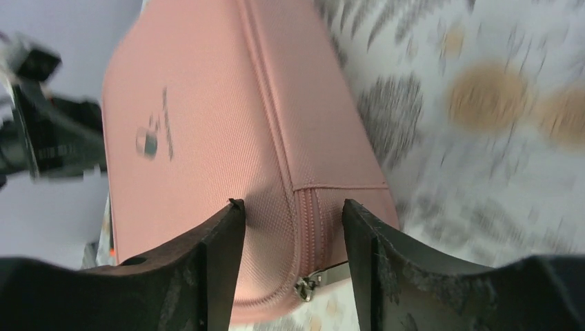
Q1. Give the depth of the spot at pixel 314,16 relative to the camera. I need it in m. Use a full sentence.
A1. The estimated depth of the spot at pixel 314,16 from the camera is 0.202 m.

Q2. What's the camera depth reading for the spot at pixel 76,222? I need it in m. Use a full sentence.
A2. Along the camera's viewing axis, the spot at pixel 76,222 is 0.704 m out.

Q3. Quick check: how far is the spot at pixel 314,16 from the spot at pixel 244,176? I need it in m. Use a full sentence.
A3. In the real scene, the spot at pixel 314,16 and the spot at pixel 244,176 are separated by 0.125 m, point to point.

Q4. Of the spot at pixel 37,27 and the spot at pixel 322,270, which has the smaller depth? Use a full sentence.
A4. Checking the spot at pixel 37,27 against the spot at pixel 322,270, the one with less depth is the spot at pixel 322,270.

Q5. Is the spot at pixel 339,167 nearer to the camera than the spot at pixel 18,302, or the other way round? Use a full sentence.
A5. Looking at the spot at pixel 18,302 and the spot at pixel 339,167, what sits nearer the lens is the spot at pixel 18,302.

